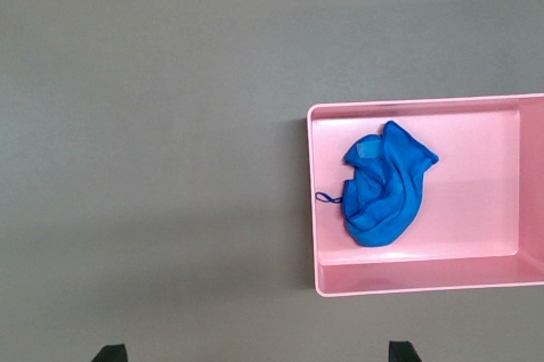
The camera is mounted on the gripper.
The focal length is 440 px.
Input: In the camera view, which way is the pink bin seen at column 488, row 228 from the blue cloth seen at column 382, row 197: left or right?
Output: right
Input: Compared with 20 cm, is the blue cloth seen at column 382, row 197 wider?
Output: no
